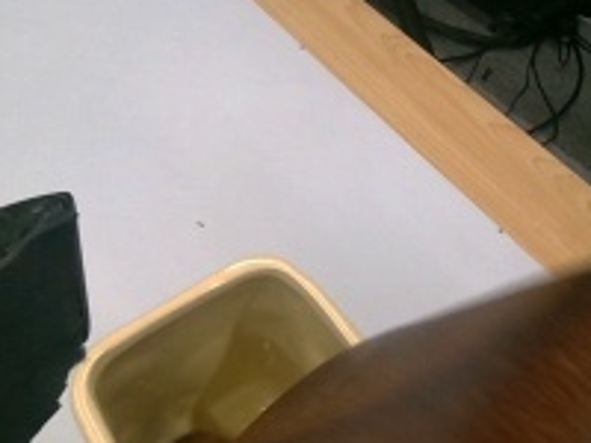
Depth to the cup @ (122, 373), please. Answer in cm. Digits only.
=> 21.3
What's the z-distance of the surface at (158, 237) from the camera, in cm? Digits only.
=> 36.1
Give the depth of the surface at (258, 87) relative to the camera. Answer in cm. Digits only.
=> 44.1
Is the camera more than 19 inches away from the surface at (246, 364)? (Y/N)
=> N
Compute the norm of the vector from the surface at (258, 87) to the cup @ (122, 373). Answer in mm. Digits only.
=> 269
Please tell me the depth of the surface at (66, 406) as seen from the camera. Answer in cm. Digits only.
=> 30.2
